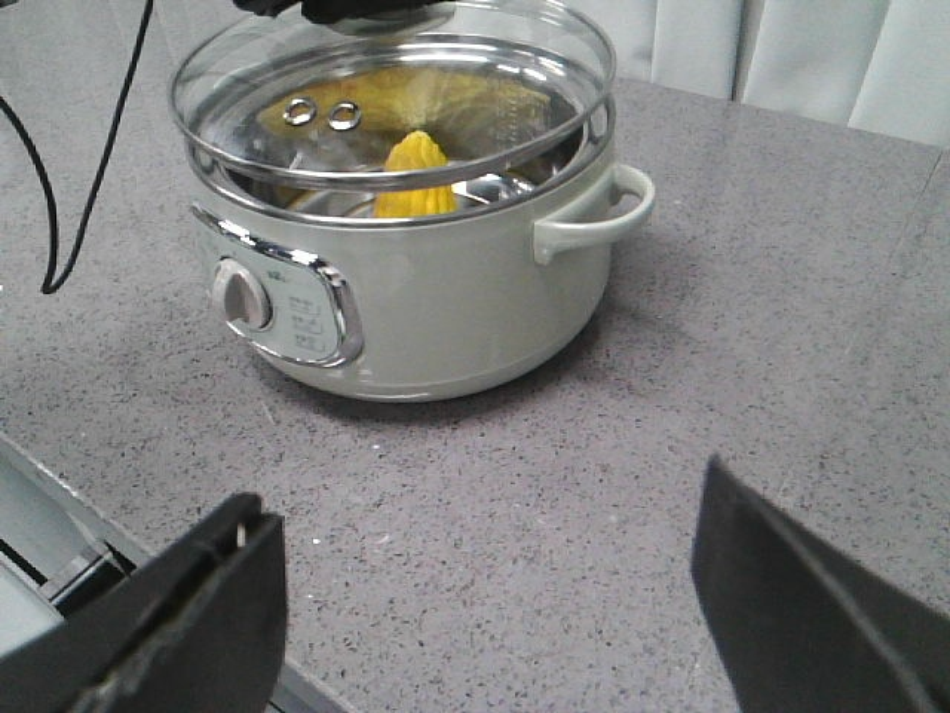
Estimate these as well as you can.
For a person standing where the camera is and facing the same way, which hand, right or left, is farther from the lid?
Answer: Right.
Pulling the lid to centre it in the picture: is the leading edge its left or right side?
Answer: Right.
